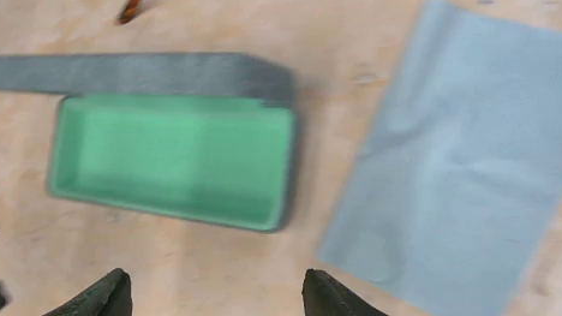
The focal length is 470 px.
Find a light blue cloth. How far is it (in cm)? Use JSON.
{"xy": [494, 107], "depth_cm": 21.4}
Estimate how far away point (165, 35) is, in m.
0.29
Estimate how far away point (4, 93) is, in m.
0.35
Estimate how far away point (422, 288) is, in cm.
22.3
